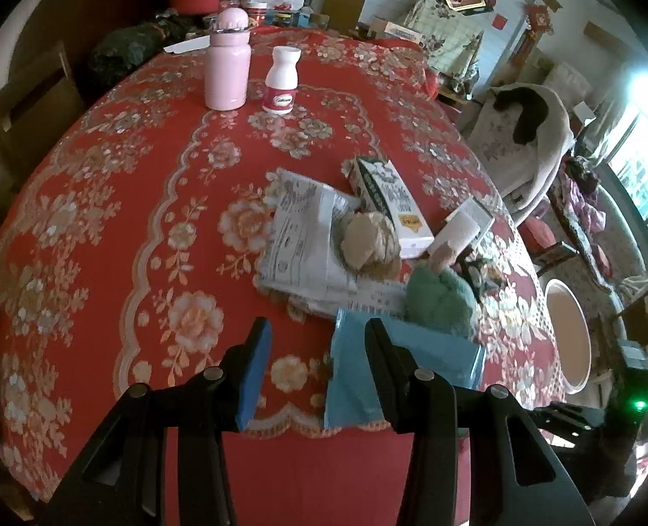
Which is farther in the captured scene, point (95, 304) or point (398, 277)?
point (398, 277)

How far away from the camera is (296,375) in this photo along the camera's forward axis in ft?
0.59

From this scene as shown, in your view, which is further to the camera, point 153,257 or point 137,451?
point 153,257

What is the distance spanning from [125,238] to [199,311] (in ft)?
0.36

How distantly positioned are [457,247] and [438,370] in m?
0.13

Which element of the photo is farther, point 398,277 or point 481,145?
point 481,145

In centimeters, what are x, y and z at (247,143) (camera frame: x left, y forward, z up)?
(9.8, 30.2, 15.4)

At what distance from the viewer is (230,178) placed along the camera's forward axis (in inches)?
10.42

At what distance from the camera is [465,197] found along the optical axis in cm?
36.4

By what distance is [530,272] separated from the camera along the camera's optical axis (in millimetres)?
324

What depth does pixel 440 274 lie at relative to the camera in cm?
18.5

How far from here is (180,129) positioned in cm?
29.3

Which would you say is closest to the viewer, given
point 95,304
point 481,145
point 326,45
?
point 95,304

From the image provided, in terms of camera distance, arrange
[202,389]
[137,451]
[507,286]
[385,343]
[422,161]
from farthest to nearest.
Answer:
[422,161] > [507,286] > [385,343] > [202,389] > [137,451]

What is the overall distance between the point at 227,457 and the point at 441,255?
21.8 cm

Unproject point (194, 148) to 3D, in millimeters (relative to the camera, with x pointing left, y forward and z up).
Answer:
(162, 278, 144)

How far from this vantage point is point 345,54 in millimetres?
589

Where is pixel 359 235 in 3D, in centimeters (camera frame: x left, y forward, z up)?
(-2.7, 20.0, 2.1)

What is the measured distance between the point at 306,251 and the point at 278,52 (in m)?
0.30

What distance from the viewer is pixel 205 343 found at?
0.18m

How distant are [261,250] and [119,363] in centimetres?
15.9

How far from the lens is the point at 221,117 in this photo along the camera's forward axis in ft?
1.07

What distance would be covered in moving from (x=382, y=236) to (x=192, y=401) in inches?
6.67
